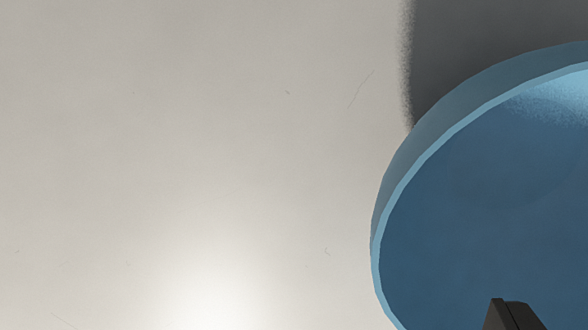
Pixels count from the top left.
the bowl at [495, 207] L/R of the fingertips ... right
fingertips to the point at [245, 110] along approach axis ... 174 millimetres
gripper advance needed to reach the bowl ... 176 millimetres
the point at [477, 183] side relative to gripper (left/right) ... right
